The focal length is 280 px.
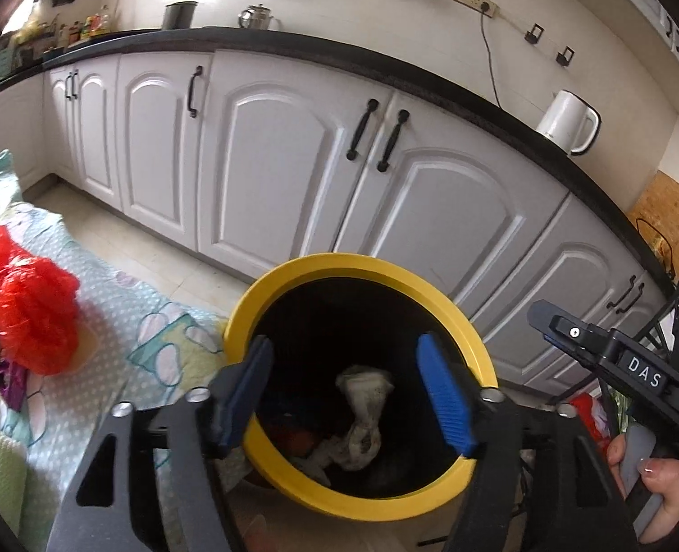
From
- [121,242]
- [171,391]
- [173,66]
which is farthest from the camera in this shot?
[121,242]

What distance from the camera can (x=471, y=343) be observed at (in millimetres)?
286

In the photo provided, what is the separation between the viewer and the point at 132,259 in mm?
793

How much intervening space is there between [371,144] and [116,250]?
0.958 metres

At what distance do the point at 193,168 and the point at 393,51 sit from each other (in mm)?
781

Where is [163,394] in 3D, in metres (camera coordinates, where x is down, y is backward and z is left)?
(0.063, -0.117, 0.094)

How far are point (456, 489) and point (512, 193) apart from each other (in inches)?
19.56

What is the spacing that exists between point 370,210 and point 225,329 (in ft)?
1.389

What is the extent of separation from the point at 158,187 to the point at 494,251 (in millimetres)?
911

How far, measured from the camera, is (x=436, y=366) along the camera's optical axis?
0.097 m

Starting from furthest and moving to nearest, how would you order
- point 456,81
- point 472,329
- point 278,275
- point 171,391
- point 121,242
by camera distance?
point 121,242 → point 456,81 → point 472,329 → point 278,275 → point 171,391

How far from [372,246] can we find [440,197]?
189 millimetres

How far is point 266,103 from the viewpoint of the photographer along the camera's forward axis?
46.4 cm

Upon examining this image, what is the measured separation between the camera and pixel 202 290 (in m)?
0.828

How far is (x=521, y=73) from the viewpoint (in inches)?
24.48

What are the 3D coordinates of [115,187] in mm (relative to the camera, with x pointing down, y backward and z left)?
(-319, -724, 816)

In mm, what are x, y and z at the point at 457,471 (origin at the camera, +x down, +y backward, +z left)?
(164, -174, -98)

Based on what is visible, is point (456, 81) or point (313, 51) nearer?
point (313, 51)

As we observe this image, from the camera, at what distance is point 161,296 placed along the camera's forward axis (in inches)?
6.78

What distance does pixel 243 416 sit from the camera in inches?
2.84

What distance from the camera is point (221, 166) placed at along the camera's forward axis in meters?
0.581

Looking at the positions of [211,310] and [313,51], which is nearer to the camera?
[313,51]

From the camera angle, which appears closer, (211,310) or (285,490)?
(285,490)
